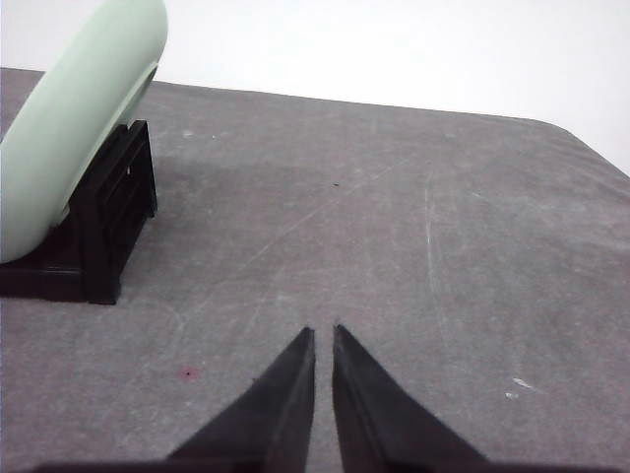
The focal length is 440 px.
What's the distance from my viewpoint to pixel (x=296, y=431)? around 0.085 m
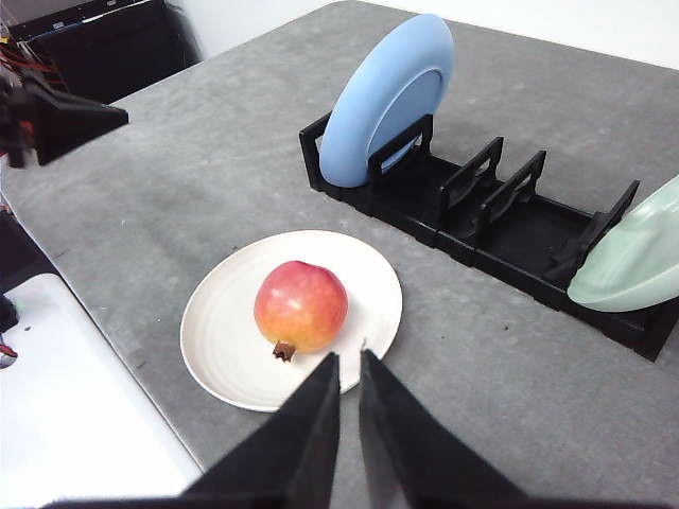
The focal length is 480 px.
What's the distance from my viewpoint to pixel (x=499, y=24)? around 0.844 m
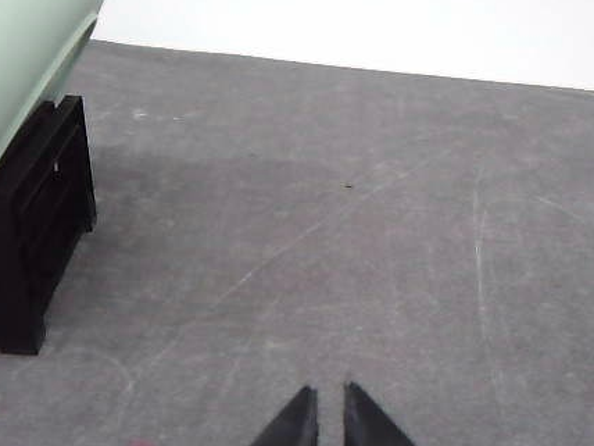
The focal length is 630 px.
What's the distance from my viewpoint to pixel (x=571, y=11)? around 0.651 m
